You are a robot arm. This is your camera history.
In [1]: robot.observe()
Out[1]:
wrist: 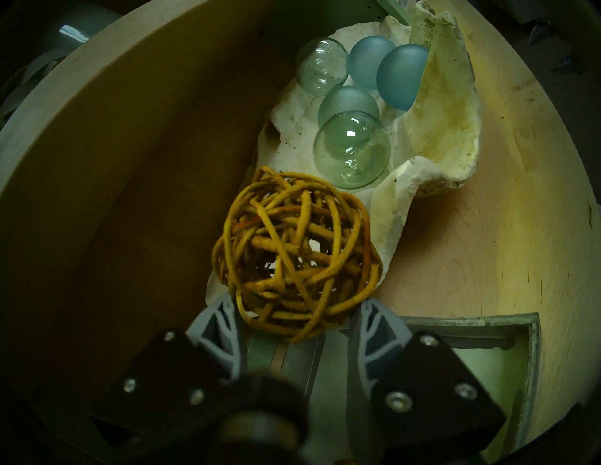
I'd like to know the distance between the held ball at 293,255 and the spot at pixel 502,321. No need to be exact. Looks like 16 centimeters.
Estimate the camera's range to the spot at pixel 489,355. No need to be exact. The depth is 16 centimeters.
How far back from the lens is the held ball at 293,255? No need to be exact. I'd say 9 centimeters.
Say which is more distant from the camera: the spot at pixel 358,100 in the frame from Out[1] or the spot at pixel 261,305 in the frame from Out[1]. The more distant is the spot at pixel 358,100 in the frame from Out[1].
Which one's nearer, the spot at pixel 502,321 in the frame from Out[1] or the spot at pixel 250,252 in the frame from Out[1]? The spot at pixel 250,252 in the frame from Out[1] is nearer.
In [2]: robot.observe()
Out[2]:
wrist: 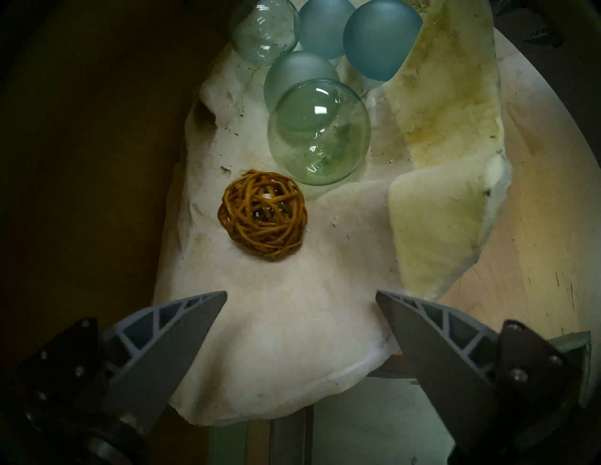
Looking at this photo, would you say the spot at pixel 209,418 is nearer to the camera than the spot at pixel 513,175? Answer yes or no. yes
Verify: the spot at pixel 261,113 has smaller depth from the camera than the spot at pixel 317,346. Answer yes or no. no
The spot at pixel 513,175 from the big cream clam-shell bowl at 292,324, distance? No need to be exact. That's roughly 24 centimeters.
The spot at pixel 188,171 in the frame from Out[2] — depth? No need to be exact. Roughly 26 centimeters from the viewpoint.
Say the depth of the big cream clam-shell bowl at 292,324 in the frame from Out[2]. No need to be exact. I'd estimate 16 centimeters.
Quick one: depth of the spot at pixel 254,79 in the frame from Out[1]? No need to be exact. Estimated at 49 centimeters.
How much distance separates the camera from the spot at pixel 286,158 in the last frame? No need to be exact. 23 centimeters.
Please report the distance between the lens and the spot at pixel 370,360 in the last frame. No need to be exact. Around 12 centimeters.
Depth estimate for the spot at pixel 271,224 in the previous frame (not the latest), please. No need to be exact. 9 centimeters.
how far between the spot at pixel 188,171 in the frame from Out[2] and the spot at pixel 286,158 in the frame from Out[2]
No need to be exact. 13 centimeters or so.
